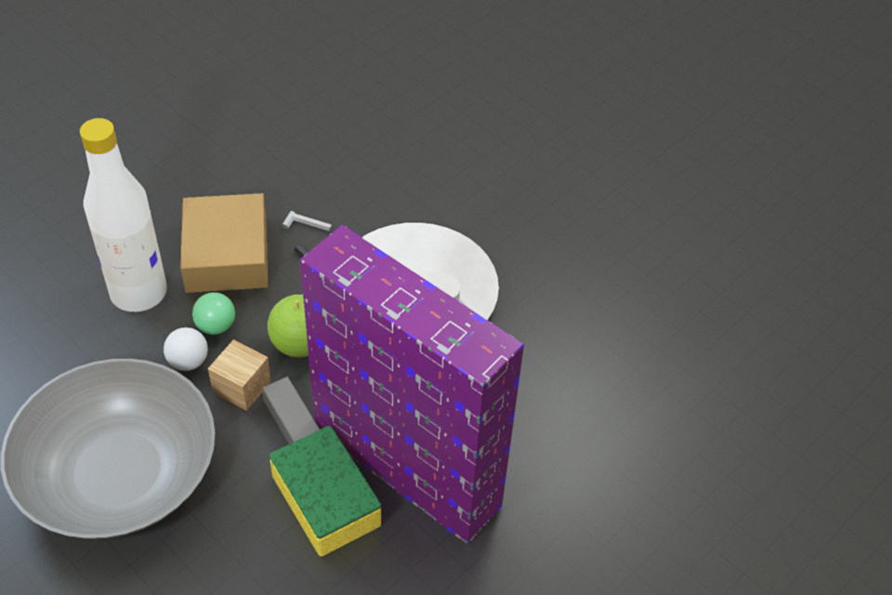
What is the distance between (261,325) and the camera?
50.08 inches

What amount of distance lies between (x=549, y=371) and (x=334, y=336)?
0.961ft

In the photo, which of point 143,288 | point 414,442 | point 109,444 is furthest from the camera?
point 143,288

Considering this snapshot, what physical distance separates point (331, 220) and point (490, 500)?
0.413 m

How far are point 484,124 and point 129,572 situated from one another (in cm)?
67.9

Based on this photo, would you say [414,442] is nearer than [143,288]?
Yes

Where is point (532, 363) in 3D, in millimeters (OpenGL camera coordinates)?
(89, -67, -1253)

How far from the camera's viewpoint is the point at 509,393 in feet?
3.230

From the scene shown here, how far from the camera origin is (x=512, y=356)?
941 millimetres

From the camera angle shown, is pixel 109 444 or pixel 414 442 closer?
pixel 414 442

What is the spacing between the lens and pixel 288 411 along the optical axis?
1.177m

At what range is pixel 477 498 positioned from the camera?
106.7 centimetres

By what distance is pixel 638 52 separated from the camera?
61.72 inches

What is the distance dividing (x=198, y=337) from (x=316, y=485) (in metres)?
0.210

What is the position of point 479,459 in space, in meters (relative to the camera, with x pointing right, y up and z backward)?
(0.028, -0.135, -1.014)

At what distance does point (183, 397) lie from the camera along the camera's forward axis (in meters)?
1.173

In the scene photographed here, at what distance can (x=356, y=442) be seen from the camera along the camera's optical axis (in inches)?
45.14
